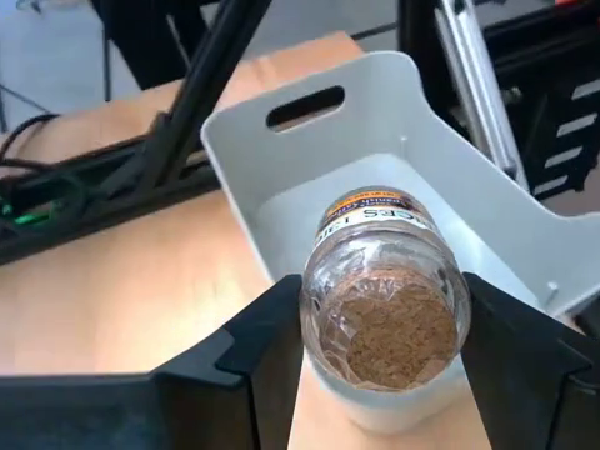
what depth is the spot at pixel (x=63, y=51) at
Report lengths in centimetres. 239.1 cm
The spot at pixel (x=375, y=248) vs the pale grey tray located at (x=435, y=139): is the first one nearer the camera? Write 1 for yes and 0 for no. 1
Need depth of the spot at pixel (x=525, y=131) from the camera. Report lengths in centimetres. 38.2 cm
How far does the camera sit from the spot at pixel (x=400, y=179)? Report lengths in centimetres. 28.7 cm
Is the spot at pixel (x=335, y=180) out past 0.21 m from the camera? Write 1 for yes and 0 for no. 1
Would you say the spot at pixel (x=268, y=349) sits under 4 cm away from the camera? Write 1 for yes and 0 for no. 0
